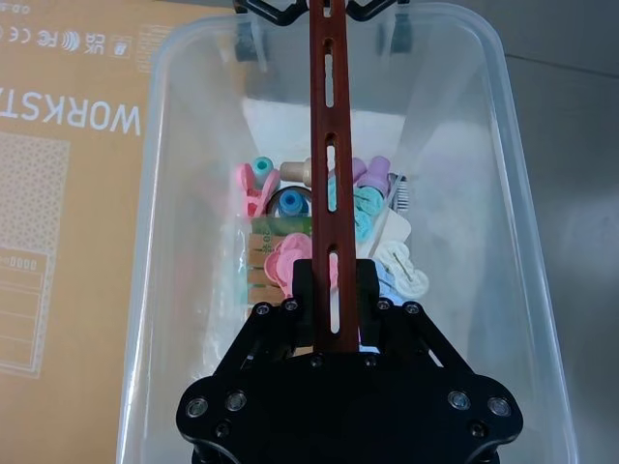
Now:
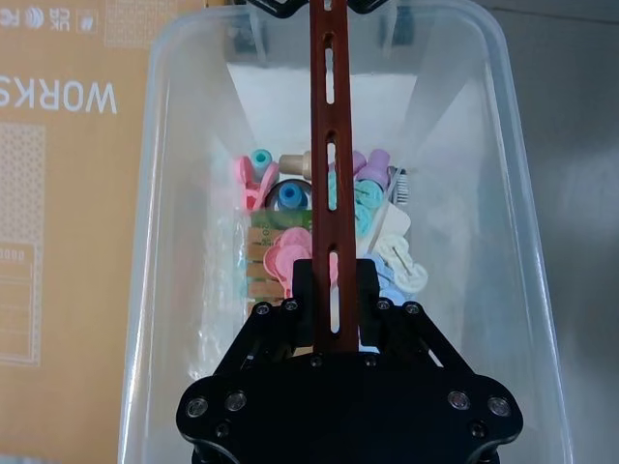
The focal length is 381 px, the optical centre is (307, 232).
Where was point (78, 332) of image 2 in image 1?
[82, 345]
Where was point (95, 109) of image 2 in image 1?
[119, 129]
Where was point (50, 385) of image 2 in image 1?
[48, 396]
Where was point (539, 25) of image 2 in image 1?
[547, 74]
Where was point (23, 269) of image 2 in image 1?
[34, 278]
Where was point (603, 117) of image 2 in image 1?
[606, 165]
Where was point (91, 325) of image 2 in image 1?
[95, 339]
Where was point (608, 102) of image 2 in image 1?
[611, 151]
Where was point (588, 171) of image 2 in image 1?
[590, 216]
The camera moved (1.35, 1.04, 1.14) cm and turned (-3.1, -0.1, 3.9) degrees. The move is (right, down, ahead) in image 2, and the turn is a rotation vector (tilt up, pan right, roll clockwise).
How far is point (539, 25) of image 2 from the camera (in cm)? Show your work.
Match in image 1: (547, 74)
Lens distortion: small
With the camera's turn undone = (547, 74) rotated by (3.1, 0.1, -3.9) degrees = (542, 32)
Disparity in y = 32 - 25 = 7 px, too small to triangulate
Depth by eye ≈ 88.4 cm
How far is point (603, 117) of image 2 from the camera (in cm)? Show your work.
Match in image 1: (606, 165)
Lens distortion: small
With the camera's turn undone = (606, 165) rotated by (3.1, 0.1, -3.9) degrees = (605, 123)
Disparity in y = 123 - 117 = 6 px, too small to triangulate
Depth by eye ≈ 91.6 cm
